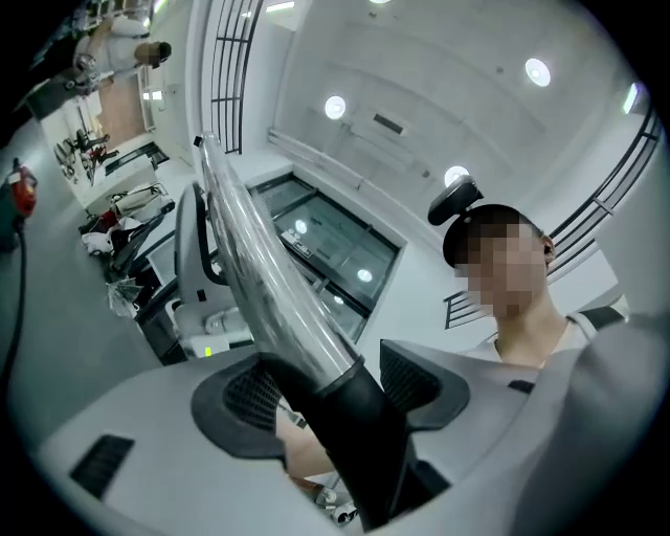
Measured in 3D, the distance from the point at 316,257 to the point at 299,138 is 3.81m.
Measured in 3D, the distance from the point at 372,124 to the point at 407,289 is 3.72m.
Measured in 3D, the distance from the point at 320,238 to the point at 433,281 is 2.64m.
The depth of the point at 407,289 is 2.74m.
